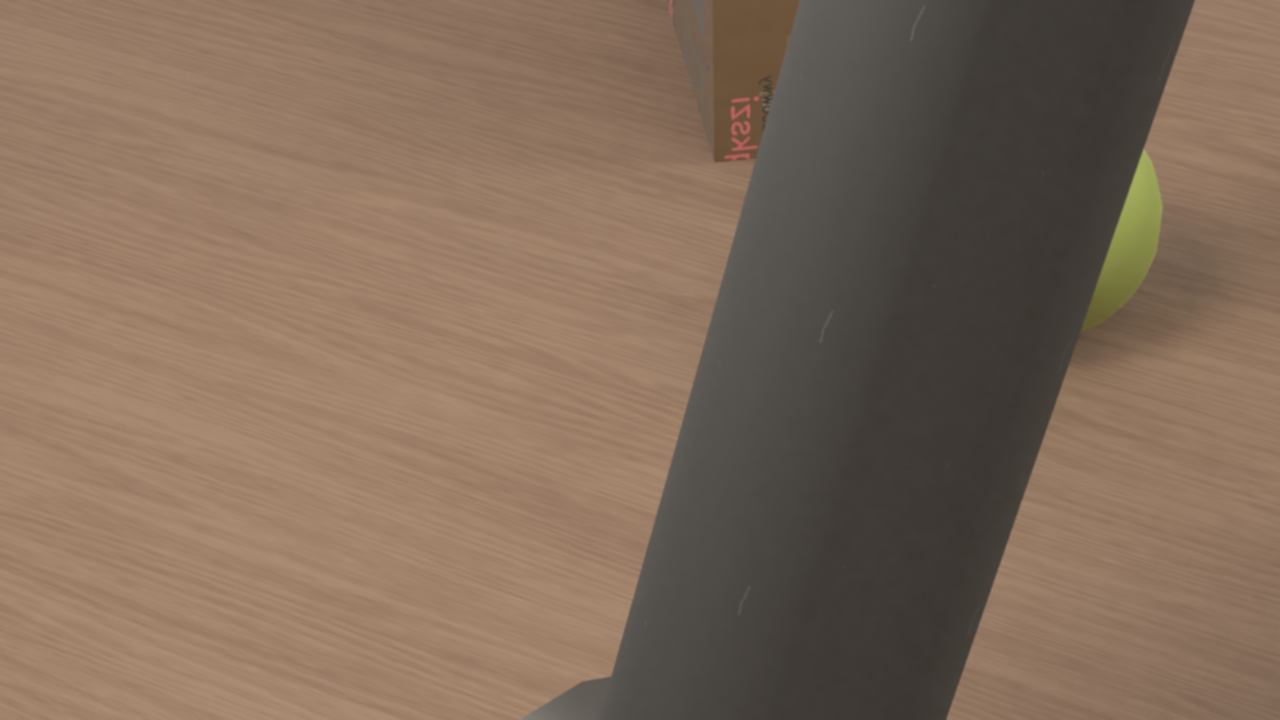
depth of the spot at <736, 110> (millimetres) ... 941
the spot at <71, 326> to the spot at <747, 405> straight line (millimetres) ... 500
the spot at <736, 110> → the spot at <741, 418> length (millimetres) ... 515
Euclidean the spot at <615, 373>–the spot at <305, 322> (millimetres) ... 107
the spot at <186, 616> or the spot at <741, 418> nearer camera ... spot at <741, 418>
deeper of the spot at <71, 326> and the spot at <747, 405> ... spot at <71, 326>
